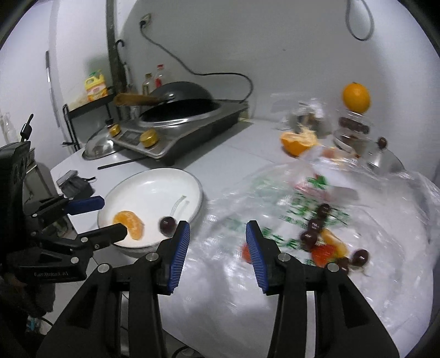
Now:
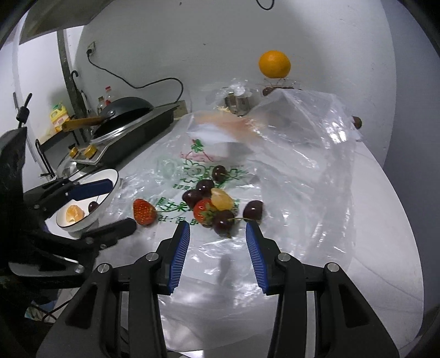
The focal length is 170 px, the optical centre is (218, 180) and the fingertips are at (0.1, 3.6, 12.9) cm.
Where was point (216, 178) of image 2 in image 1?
[322, 216]
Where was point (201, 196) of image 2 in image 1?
[317, 237]
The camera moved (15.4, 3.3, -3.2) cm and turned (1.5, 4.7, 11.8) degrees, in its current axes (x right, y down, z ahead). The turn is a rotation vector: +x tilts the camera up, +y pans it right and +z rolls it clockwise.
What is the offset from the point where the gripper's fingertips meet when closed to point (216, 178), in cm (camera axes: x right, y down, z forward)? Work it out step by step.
In image 1: (322, 216)
Lens distortion: too large to triangulate
Estimated depth ≈ 26.8 cm
Right of the camera = (x - centre x) × depth / focal length = (216 - 218) × 26.8 / 170 = -0.3 cm
Down from the camera = (y - centre y) × depth / focal length = (178 - 180) × 26.8 / 170 = -0.3 cm
From the fingertips = (right, down, depth) - fingertips = (-0.3, -0.3, 26.8) - (0.1, 3.6, 12.9) = (-0.4, -3.9, 13.9) cm
Would the fingertips close on that exact spot? no
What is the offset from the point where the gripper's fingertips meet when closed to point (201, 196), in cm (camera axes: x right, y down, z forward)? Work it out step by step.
In image 1: (317, 237)
Lens distortion: too large to triangulate
Estimated depth ≈ 23.2 cm
Right of the camera = (x - centre x) × depth / focal length = (201 - 218) × 23.2 / 170 = -2.3 cm
Down from the camera = (y - centre y) × depth / focal length = (196 - 180) × 23.2 / 170 = 2.2 cm
From the fingertips = (right, down, depth) - fingertips = (-2.3, 2.2, 23.2) - (0.1, 3.6, 12.9) = (-2.4, -1.4, 10.3) cm
Would the fingertips close on that exact spot? no
